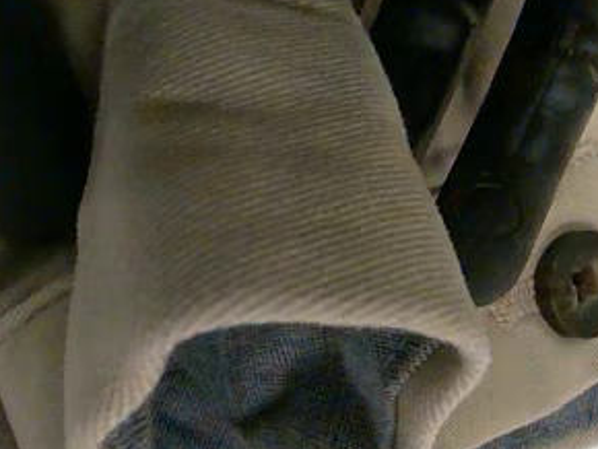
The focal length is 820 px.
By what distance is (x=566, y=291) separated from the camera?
0.15 metres

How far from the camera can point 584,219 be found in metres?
0.16

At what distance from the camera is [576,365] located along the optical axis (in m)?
0.15

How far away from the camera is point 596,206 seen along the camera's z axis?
0.519ft

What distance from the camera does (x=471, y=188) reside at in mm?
120
